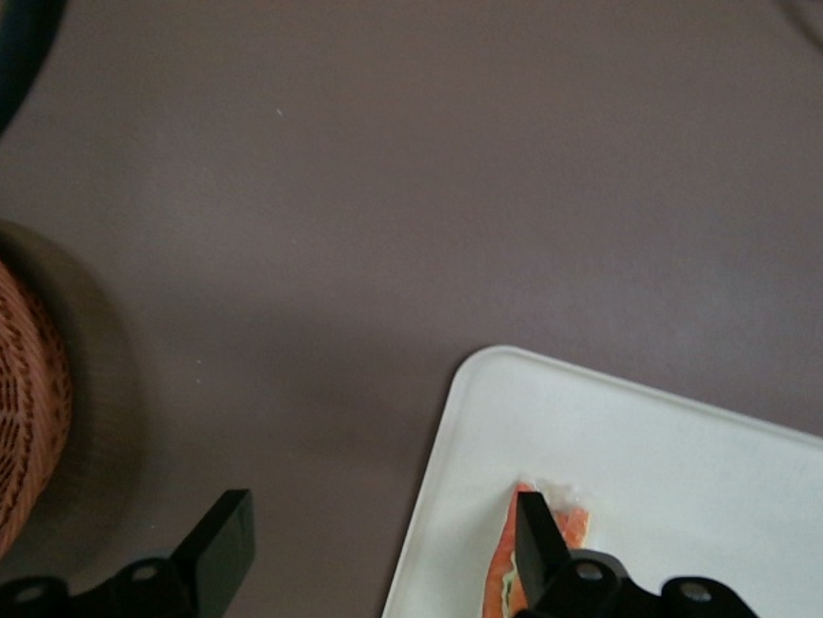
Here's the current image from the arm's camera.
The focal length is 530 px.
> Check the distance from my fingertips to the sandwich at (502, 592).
Measured from the fingertips, the sandwich at (502, 592) is 20.8 cm away.
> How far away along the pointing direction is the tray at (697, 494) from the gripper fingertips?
The approach-axis offset between the TCP and the tray at (697, 494) is 16.8 cm.
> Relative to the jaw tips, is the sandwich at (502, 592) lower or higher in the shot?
In the shot, the sandwich at (502, 592) appears lower than the jaw tips.
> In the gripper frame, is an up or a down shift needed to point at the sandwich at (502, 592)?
In the end effector's frame, the vertical direction toward the sandwich at (502, 592) is down.
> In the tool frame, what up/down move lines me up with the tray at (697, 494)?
The gripper's vertical error to the tray at (697, 494), expressed in its own frame, is 8.0 cm down.
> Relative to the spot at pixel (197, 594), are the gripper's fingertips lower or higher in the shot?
In the shot, the gripper's fingertips appear higher than the spot at pixel (197, 594).
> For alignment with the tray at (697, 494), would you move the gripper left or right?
To reach the tray at (697, 494), the hand has to go right.
